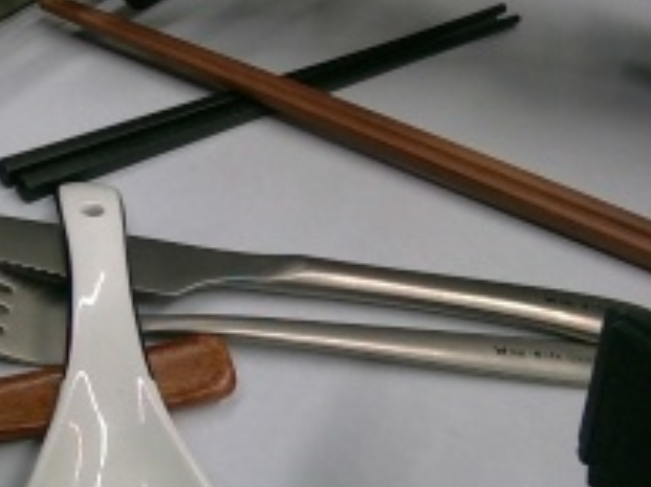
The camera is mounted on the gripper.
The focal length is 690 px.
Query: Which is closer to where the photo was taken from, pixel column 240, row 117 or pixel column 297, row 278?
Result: Pixel column 297, row 278.
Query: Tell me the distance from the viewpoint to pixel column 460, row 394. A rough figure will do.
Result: 0.17 m.
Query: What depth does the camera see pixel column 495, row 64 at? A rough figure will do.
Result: 0.30 m.
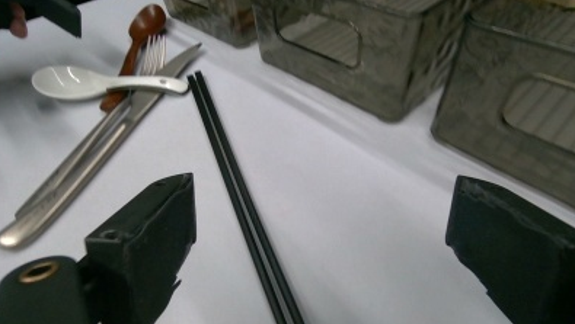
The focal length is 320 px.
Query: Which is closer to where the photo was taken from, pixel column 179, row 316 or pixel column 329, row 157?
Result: Pixel column 179, row 316.
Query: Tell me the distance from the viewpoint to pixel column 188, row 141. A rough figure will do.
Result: 0.23 m.
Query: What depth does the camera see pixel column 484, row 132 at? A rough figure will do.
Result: 0.18 m.
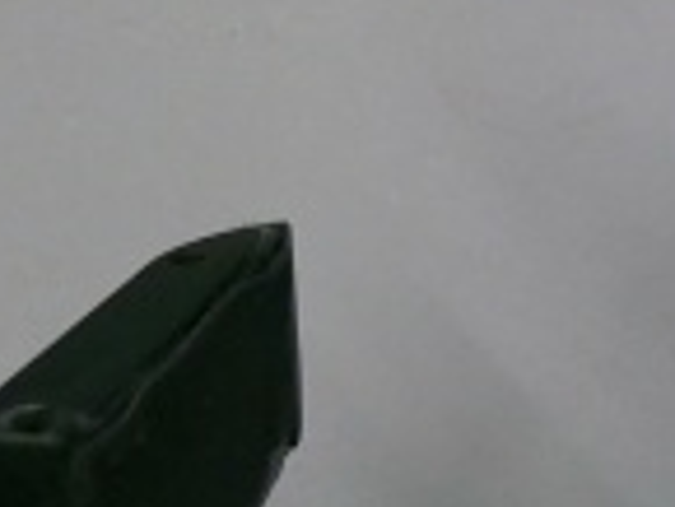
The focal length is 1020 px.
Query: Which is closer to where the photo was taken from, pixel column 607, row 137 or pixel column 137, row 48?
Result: Pixel column 607, row 137.
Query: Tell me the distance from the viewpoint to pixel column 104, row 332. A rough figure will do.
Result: 0.08 m.
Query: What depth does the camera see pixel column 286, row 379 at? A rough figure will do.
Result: 0.09 m.
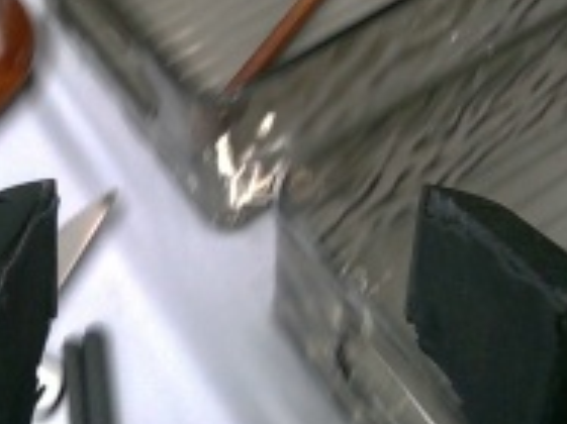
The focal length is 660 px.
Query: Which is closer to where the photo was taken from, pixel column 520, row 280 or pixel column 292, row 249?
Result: Pixel column 520, row 280.
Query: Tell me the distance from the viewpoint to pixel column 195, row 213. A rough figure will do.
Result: 0.24 m.
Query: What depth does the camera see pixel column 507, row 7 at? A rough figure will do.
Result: 0.24 m.
